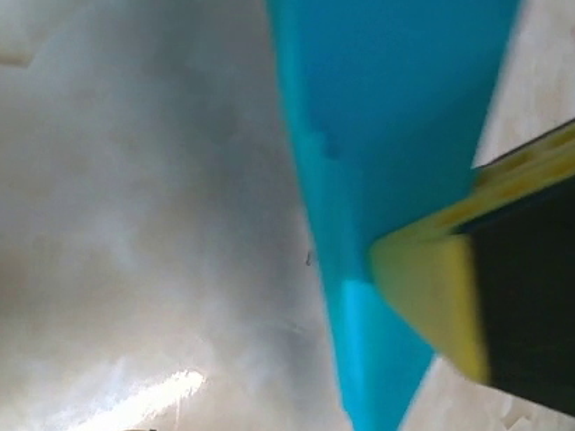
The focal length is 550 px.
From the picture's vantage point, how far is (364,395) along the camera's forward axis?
165 mm

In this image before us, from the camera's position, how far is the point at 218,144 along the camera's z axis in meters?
0.156

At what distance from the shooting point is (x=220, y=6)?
0.514ft

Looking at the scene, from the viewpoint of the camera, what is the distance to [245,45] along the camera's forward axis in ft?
0.534

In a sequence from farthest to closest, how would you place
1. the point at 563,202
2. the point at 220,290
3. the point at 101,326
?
the point at 220,290 > the point at 101,326 > the point at 563,202

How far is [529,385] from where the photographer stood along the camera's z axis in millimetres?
112

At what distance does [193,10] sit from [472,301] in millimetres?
103

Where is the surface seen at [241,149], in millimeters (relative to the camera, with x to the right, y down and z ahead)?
(-14, -19, 162)

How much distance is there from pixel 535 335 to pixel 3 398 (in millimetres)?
111

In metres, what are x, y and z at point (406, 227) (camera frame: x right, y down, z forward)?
(0.030, 0.003, 0.141)

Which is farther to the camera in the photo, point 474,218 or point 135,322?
point 135,322

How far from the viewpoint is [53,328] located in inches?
4.79

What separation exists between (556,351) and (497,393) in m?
0.188

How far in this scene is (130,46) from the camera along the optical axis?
13.7 centimetres

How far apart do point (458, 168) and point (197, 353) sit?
0.084 meters

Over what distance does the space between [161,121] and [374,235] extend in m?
0.063

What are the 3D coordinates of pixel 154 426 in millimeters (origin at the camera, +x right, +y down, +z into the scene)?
(-35, 56, 140)

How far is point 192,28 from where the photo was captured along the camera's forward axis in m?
0.150

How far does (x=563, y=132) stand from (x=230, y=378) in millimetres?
107

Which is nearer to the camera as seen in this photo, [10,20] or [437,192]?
[10,20]

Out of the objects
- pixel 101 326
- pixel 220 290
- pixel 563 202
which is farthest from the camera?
pixel 220 290

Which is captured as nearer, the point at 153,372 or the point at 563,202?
the point at 563,202

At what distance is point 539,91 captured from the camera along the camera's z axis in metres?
0.302
